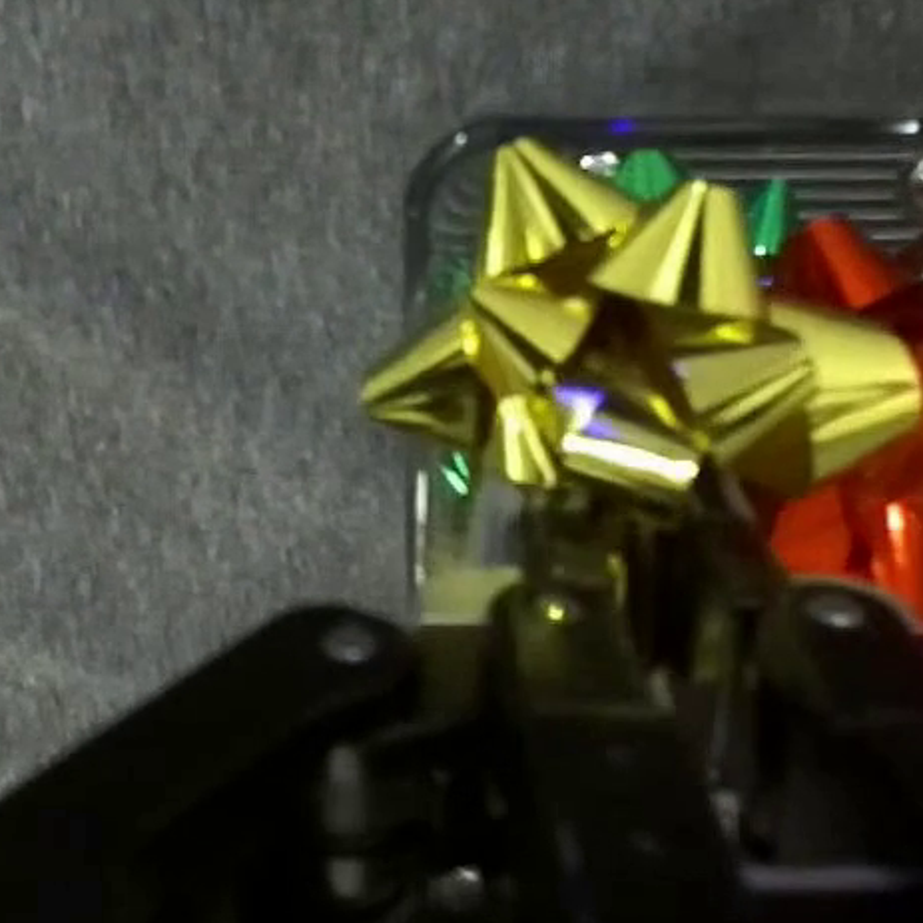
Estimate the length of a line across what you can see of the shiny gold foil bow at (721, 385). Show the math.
Actual size ≈ 4.6 cm
Endpoints: (479, 269), (866, 454)
Apparent size = √((866 - 479)² + (454 - 269)²) = 429 px
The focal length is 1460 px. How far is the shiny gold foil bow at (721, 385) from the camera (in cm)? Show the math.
Depth = focal length · actual size / apparent size = 1460 · 4.6 / 429 = 15.7 cm
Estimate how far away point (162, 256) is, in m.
0.249
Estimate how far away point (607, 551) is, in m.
0.143
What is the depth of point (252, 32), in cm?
23.4
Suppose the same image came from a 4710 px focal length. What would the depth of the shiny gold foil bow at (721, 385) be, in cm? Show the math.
Depth = focal length · actual size / apparent size = 4710 · 4.6 / 429 = 50.5 cm
